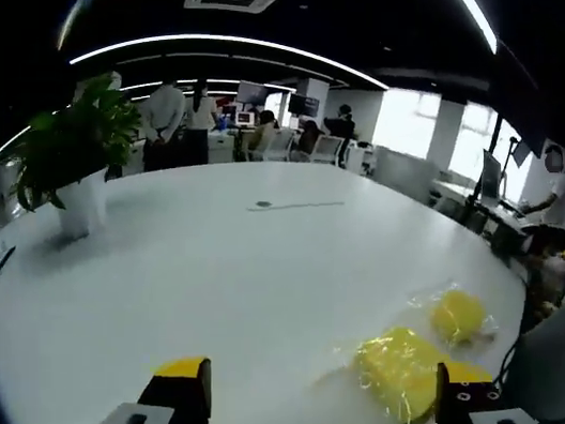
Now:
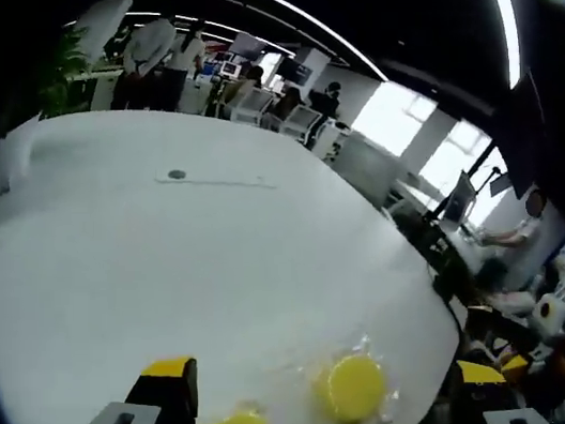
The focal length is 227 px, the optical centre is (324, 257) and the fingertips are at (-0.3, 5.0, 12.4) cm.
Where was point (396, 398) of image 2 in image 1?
[492, 320]
